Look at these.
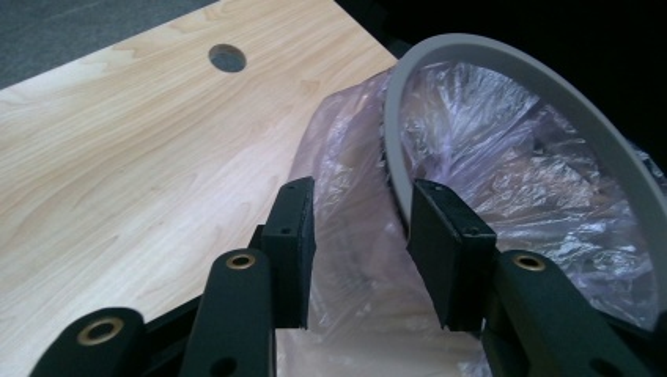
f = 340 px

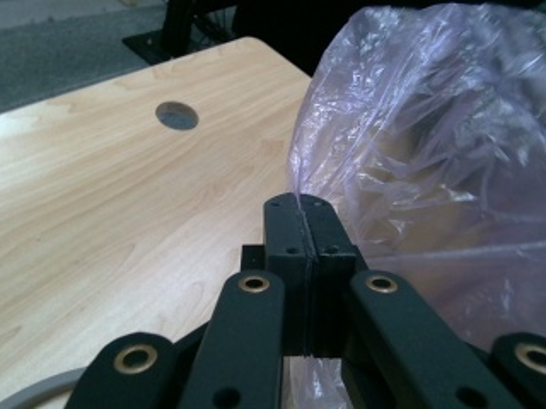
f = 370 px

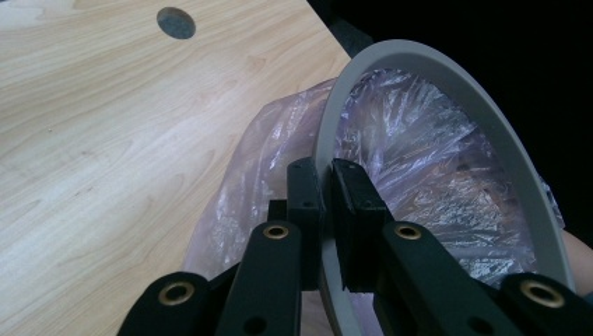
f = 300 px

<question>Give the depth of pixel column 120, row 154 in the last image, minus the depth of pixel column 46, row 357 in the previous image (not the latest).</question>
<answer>8.6 cm.</answer>
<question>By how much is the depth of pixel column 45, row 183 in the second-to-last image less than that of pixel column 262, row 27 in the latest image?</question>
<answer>16.1 cm.</answer>
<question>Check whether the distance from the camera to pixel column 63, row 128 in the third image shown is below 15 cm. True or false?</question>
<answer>False.</answer>
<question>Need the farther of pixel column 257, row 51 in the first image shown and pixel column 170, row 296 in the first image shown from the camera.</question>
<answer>Pixel column 257, row 51 in the first image shown.</answer>
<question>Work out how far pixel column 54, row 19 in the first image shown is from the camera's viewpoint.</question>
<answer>108.4 cm.</answer>
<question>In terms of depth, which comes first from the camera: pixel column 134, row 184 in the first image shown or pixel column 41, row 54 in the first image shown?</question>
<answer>Pixel column 134, row 184 in the first image shown.</answer>
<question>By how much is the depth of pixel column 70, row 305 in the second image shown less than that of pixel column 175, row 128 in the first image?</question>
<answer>12.7 cm.</answer>
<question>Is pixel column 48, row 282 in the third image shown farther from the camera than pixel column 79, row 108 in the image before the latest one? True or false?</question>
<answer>False.</answer>
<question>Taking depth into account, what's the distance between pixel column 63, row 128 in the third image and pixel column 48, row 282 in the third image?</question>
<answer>14.8 cm.</answer>
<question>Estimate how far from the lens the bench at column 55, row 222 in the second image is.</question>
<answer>29.7 cm.</answer>
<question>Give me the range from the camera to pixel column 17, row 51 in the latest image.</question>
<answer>30.5 cm.</answer>
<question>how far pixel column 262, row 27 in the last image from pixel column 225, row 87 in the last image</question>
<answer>13.5 cm.</answer>
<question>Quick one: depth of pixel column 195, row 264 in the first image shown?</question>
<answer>33.9 cm.</answer>
